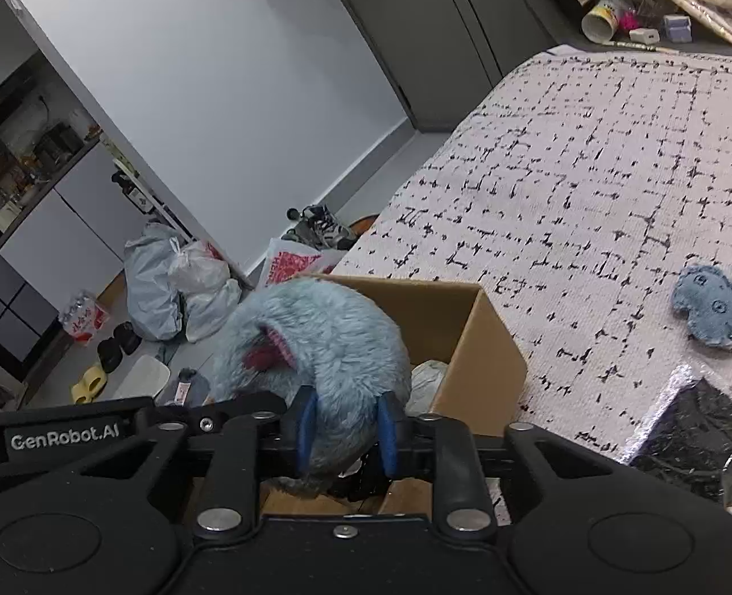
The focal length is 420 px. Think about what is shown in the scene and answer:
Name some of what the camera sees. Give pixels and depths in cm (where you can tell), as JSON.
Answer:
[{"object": "small blue plush", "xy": [711, 313]}, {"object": "black packet", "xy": [703, 449]}, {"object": "box", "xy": [487, 358], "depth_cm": 20.2}]

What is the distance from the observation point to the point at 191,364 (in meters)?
1.322

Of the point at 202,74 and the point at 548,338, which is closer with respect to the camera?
the point at 548,338

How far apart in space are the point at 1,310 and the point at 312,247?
2448 mm

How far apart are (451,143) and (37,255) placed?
2.327 metres

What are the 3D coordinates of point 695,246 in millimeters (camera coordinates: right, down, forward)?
(240, -36, 238)

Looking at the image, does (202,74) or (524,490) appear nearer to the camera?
(524,490)

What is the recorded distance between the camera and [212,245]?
135.2cm

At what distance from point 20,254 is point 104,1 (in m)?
1.601

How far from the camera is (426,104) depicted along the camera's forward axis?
1528 millimetres

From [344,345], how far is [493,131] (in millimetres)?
414

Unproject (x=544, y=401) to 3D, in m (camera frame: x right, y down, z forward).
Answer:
(0.112, 0.065, 0.244)

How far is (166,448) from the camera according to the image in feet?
0.251

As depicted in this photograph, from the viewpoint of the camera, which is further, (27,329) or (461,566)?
(27,329)

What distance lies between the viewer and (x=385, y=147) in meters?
1.592

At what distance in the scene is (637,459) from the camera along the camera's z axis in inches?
7.20

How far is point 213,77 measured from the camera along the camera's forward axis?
1.123 metres

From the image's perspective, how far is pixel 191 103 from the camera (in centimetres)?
111.2
